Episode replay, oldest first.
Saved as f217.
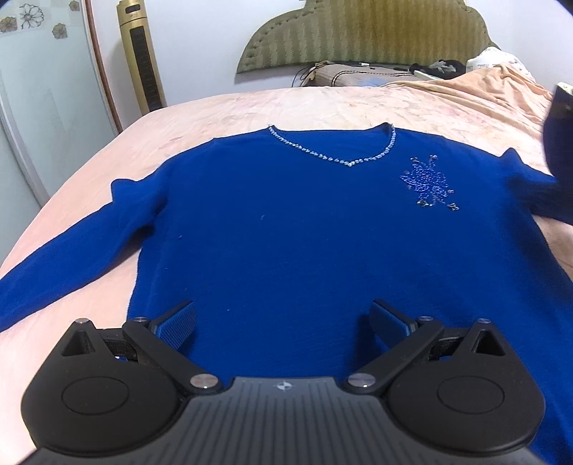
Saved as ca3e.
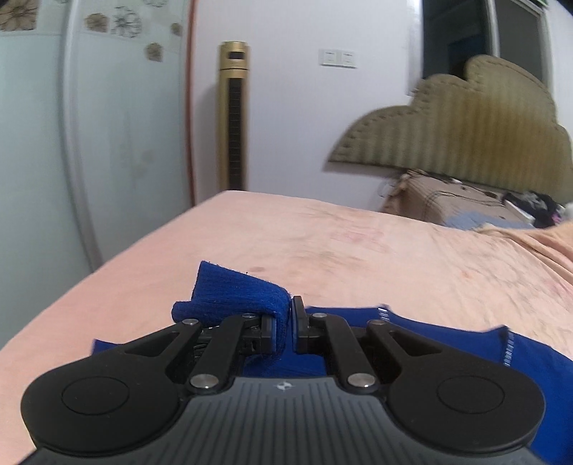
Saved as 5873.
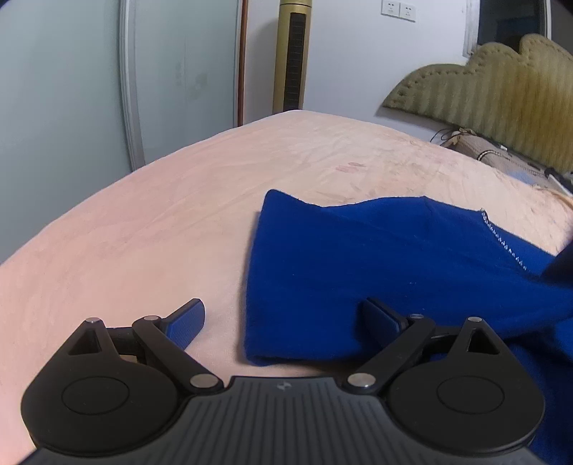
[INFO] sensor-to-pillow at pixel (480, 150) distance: 825 mm.
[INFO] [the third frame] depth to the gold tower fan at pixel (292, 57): 905 mm.
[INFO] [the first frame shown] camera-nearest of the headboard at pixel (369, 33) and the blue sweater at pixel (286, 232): The blue sweater.
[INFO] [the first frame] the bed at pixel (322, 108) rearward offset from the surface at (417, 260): 322 mm.
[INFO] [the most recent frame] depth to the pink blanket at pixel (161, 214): 218 mm.
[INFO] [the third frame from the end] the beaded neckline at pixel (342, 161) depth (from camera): 307 mm.
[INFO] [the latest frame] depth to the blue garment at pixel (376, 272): 167 mm.
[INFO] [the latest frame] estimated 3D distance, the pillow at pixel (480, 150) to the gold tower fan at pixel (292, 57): 850 mm.
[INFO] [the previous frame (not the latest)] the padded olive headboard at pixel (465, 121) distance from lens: 1054 mm.
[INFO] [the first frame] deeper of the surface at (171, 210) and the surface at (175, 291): The surface at (171, 210).
